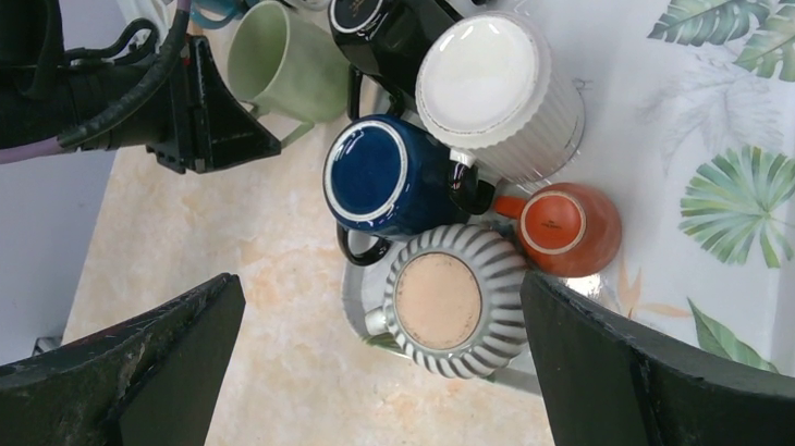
Suppose two copies of the floral tray seen at (693, 38) slid sideways at the same speed in opposite directions. Which way, left or right, is the one that exits the photo last going? Format: JSON
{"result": "left"}
Would turning the camera right reduce the error in centring the floral tray seen at (693, 38)? Format: JSON
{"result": "yes"}
